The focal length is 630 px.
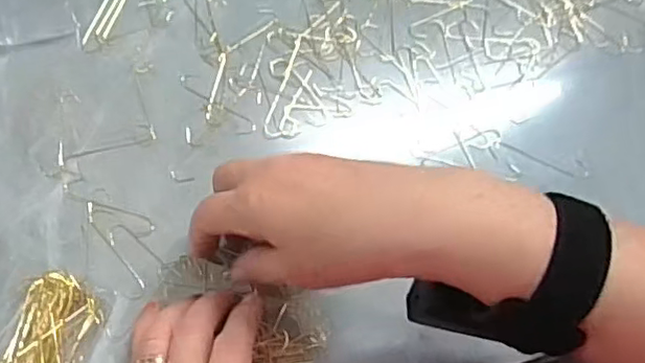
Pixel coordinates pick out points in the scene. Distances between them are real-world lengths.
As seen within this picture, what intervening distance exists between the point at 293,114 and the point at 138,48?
120 millimetres

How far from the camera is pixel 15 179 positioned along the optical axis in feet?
1.231

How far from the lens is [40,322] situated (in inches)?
12.85

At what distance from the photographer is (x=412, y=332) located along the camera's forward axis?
0.378 meters

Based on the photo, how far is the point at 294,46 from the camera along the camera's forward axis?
0.460 m

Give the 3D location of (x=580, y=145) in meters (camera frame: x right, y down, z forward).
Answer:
(0.167, -0.022, 0.463)

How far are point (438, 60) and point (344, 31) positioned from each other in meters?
0.070

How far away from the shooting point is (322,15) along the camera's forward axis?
48.0 cm

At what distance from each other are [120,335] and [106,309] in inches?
0.67

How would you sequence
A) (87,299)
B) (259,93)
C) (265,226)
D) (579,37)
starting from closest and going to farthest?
(265,226), (87,299), (259,93), (579,37)

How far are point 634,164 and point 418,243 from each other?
259 mm

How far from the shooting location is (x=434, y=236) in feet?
0.883

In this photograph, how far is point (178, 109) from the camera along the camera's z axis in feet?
1.379

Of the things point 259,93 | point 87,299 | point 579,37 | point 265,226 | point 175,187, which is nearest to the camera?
point 265,226

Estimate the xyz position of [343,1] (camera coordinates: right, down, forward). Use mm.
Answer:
(12, -134, 492)

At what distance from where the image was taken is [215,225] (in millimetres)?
329

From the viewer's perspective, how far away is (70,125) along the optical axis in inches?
15.77

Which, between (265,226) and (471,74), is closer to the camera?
(265,226)

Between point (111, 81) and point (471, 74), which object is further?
point (471, 74)

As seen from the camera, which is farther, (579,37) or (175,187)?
(579,37)

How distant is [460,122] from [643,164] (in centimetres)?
12.2

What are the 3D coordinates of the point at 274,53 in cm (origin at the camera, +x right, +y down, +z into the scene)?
(-3.6, -9.0, 45.5)

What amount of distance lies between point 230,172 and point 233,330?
0.085 metres
